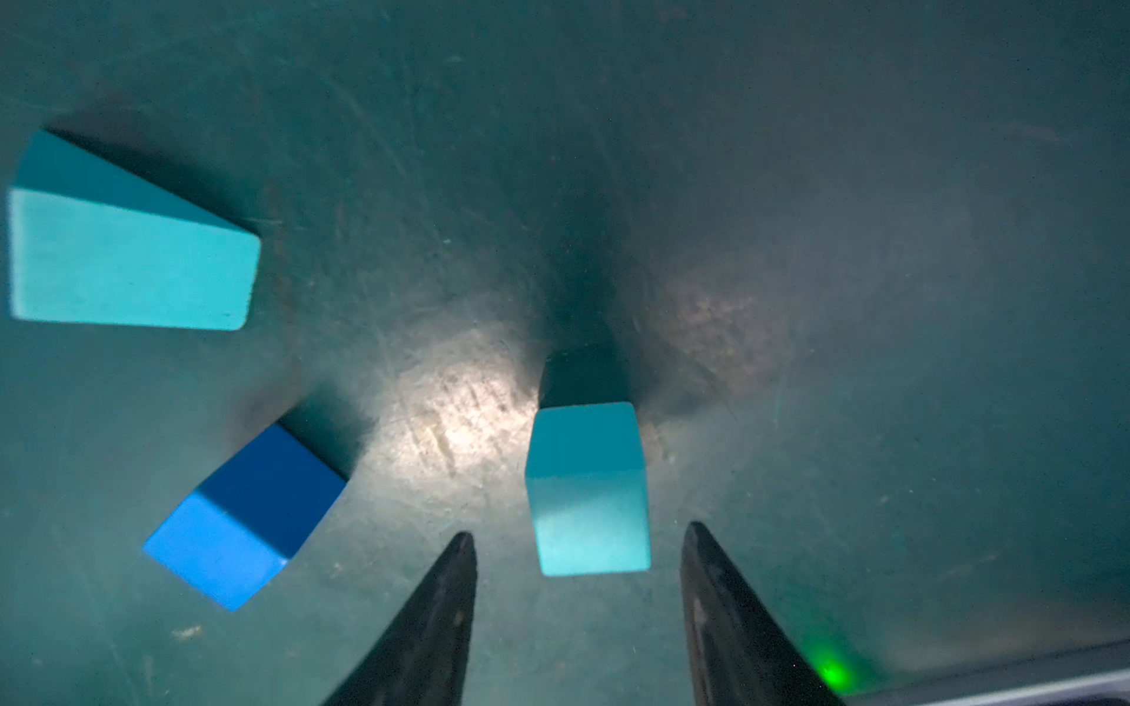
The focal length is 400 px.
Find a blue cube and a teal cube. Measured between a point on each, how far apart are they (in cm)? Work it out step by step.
Blue cube: pixel (245, 519), depth ≈ 10.5 cm
Teal cube: pixel (587, 489), depth ≈ 9.7 cm
Offset in the image plane ≈ 9.1 cm
Depth offset = 10.5 − 9.7 = 0.8 cm
Distance = √(offset in the image plane² + depth offset²) = √(9.1² + 0.8²) = 9.1 cm
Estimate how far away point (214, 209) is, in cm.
10.7
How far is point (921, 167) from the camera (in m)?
0.10
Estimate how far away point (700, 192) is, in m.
0.10
